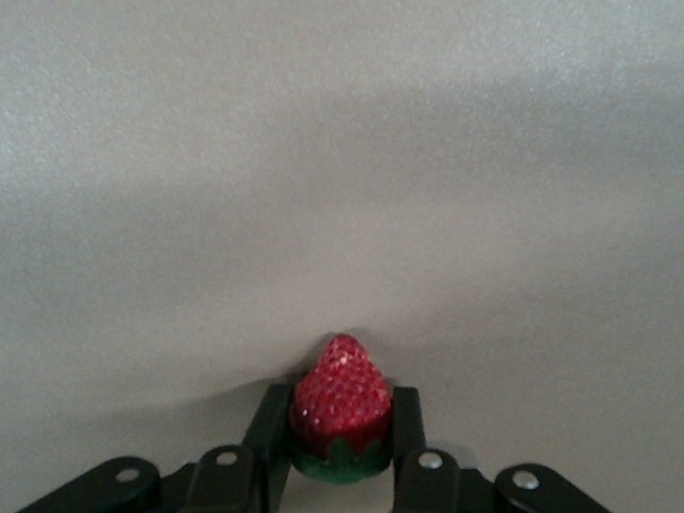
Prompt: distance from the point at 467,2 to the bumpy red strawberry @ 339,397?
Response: ~11.1 centimetres

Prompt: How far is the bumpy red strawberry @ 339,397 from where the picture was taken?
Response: ~14.6 centimetres

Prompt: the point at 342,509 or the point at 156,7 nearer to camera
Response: the point at 156,7

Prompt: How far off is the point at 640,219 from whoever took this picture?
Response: ~15.7 centimetres

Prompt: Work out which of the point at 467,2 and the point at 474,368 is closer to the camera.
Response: the point at 467,2

